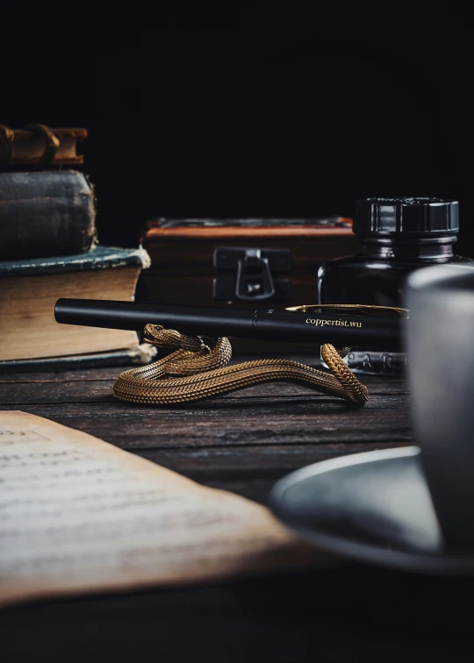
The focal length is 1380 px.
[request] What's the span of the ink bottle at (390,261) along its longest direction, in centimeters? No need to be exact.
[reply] Approximately 8 cm.
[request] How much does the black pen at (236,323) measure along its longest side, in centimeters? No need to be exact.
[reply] Approximately 14 cm.
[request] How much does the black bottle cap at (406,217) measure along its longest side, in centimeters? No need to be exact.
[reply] Approximately 4 cm.
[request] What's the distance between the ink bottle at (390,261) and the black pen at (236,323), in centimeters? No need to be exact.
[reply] Approximately 10 cm.
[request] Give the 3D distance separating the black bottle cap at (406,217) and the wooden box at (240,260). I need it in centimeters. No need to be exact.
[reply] Approximately 11 cm.
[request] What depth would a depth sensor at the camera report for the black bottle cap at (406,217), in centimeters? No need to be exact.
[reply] Approximately 59 cm.
